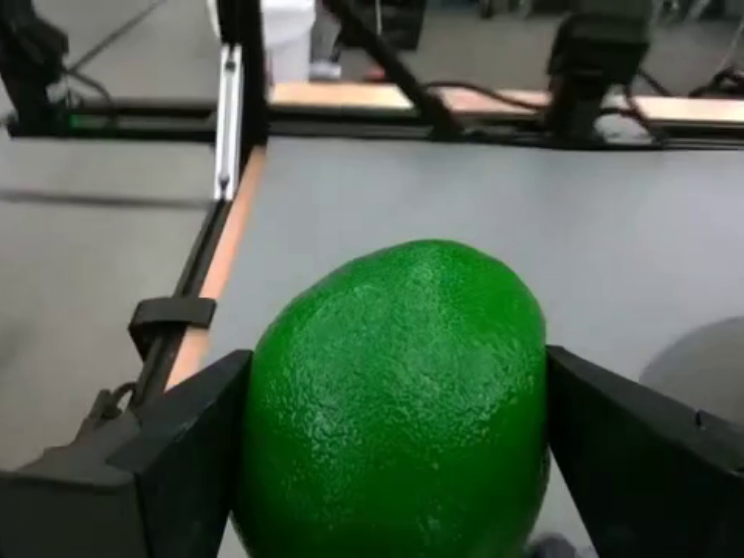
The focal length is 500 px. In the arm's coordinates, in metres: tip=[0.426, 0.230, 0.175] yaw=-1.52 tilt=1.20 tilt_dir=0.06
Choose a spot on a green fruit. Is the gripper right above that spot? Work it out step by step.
Green fruit: pixel (396, 409)
Where the gripper would land: (391, 365)
Offset right in the picture ≈ -0.002 m
Offset up in the picture ≈ -0.025 m
Picture right, in the arm's axes = (cos(yaw), sin(yaw)) = (cos(-1.52), sin(-1.52)) = (0.051, -0.999)
Picture up, in the arm's axes = (-sin(yaw), cos(yaw)) = (0.999, 0.051)
Move = offset right · picture right + offset up · picture up = -0.002 · (0.051, -0.999) + (-0.025) · (0.999, 0.051) = (-0.025, 0.001) m
Target = tip + move = (0.426, 0.230) + (-0.025, 0.001) = (0.401, 0.231) m
Distance to move = √((-0.025)² + 0.001²) = 0.025 m
Lined up (within 0.02 m)? 0.025 ≥ 0.02, so no
